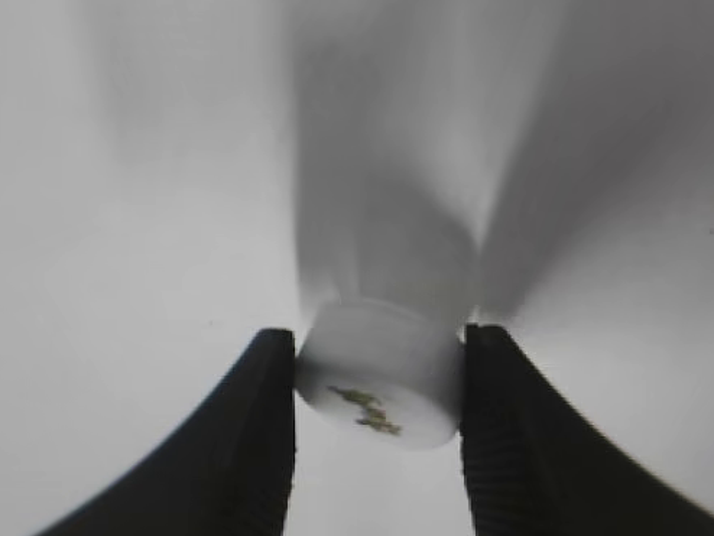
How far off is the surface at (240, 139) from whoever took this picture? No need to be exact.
The camera depth at the surface at (240, 139) is 12 cm.
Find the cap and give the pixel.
(379, 374)
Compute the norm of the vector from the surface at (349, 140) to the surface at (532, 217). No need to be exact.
The surface at (349, 140) and the surface at (532, 217) sit about 3 cm from each other.
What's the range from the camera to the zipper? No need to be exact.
This photo doesn't show any zipper.
